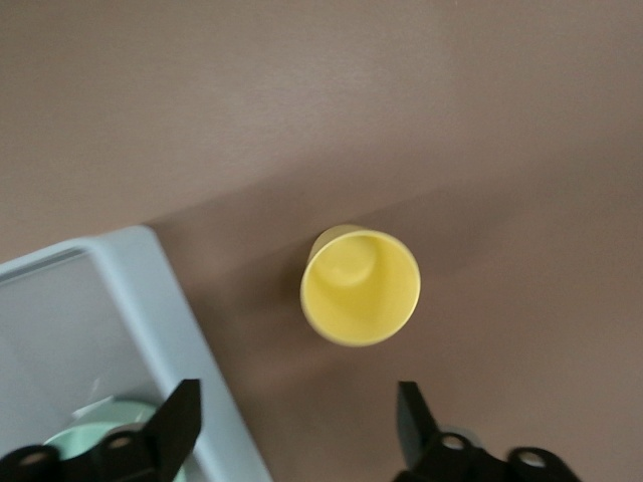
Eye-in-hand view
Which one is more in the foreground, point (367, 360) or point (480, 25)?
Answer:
point (480, 25)
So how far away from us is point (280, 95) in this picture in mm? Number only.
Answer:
295
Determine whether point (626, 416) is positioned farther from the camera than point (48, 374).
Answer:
Yes
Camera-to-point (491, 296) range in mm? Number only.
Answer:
353
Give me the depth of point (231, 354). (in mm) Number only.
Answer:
341
